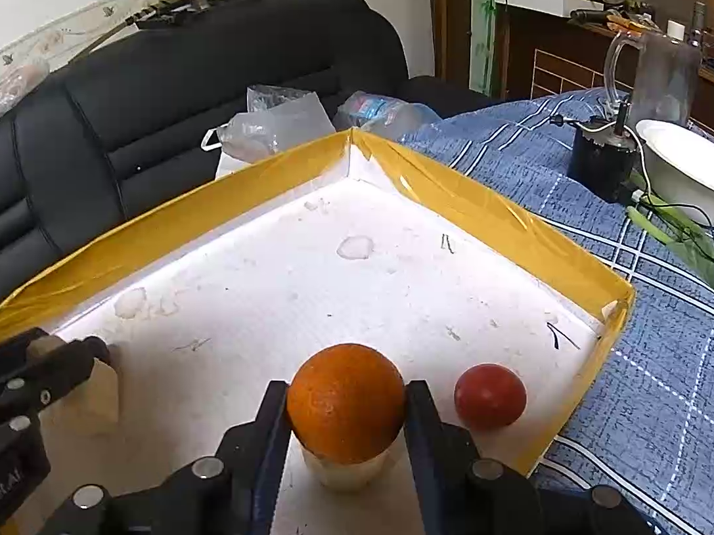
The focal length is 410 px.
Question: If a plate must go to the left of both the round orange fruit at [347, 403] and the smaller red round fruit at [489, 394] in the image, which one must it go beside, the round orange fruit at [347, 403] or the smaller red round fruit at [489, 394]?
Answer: The round orange fruit.

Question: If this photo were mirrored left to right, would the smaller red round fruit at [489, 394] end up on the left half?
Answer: Yes.

